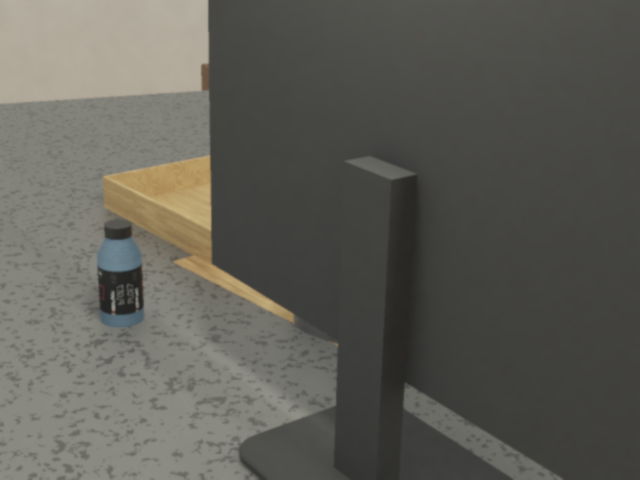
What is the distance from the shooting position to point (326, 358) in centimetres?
107.9

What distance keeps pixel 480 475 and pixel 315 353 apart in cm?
27.4

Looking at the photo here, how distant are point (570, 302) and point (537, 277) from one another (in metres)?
0.03

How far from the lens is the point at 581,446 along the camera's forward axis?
673 millimetres

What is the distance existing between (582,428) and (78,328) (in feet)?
2.08

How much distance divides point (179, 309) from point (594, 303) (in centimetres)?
63.8

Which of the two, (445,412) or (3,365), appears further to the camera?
(3,365)

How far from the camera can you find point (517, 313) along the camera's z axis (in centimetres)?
69.7

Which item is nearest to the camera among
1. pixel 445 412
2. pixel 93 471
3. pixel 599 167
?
pixel 599 167

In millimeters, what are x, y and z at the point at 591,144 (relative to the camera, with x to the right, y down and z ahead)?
(163, -57, 618)

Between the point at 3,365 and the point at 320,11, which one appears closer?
the point at 320,11

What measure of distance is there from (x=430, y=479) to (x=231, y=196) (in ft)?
1.05

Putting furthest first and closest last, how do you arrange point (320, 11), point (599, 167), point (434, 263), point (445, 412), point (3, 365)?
point (3, 365)
point (445, 412)
point (320, 11)
point (434, 263)
point (599, 167)

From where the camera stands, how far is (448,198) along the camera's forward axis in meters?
0.73

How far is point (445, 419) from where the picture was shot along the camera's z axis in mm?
969

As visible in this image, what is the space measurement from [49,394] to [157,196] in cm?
59.3

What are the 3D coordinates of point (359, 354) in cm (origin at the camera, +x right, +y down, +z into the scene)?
(3.1, 9.0, 81.0)

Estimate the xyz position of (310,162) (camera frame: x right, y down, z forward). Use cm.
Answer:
(-0.8, -6.5, 85.9)

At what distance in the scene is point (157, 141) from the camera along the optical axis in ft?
6.05

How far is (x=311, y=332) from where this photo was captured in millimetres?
1127

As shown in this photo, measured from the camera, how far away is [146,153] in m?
1.77

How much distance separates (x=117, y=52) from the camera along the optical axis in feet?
14.17
